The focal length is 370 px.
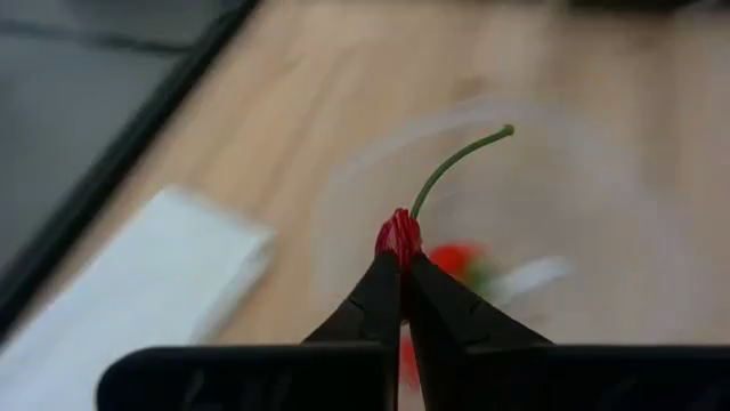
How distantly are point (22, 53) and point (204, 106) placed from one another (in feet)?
8.436

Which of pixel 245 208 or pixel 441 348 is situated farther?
pixel 245 208

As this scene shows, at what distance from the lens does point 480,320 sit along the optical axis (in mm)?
66

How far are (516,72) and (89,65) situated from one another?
7.634ft

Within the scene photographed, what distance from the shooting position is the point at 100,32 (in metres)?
2.066

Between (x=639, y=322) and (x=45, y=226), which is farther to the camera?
(x=45, y=226)

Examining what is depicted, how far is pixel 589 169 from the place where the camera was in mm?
255

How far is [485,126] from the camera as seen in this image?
0.939 feet

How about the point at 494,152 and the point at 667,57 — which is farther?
the point at 667,57

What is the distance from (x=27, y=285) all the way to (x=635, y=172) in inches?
16.97

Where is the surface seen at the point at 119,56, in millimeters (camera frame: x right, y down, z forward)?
(-1301, -799, 1916)

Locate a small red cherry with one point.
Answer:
[398, 238]

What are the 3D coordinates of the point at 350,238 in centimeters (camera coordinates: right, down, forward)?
(-1.1, 2.0, 25.4)

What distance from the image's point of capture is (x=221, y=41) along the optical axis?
1.264 feet

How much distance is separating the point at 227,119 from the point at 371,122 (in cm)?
13.2

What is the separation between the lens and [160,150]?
0.324 meters

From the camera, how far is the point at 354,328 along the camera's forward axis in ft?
0.208

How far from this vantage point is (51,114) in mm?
1734
